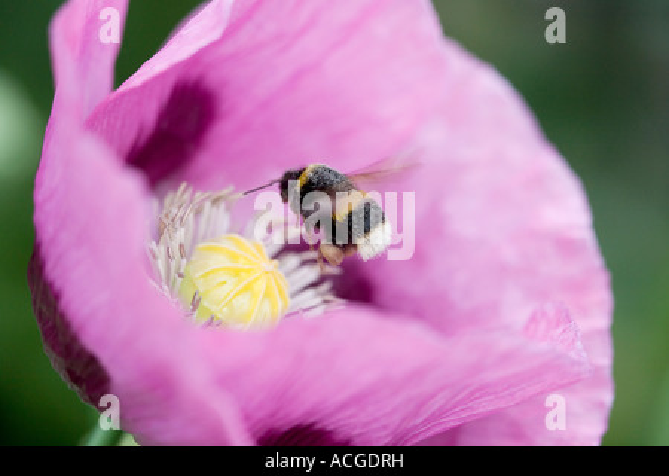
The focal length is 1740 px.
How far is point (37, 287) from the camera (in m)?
0.205
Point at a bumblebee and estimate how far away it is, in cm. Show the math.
Position in the image: (342, 211)
Edges: (286, 171), (388, 246)
Size in the image = √((388 − 286)² + (246 − 171)²) = 127 px
Physical size ≈ 1.7 cm
Depth = focal length × physical size ÷ size in the image = 1740 × 1.7 ÷ 127 = 23.3 cm
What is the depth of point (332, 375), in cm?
18.1
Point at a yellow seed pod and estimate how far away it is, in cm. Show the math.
Position in the image: (235, 284)
Edges: (186, 265), (289, 304)
Size in the image = √((289 − 186)² + (304 − 265)²) = 110 px
Physical size ≈ 1.5 cm
Depth = focal length × physical size ÷ size in the image = 1740 × 1.5 ÷ 110 = 23.7 cm
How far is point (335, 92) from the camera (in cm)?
24.3
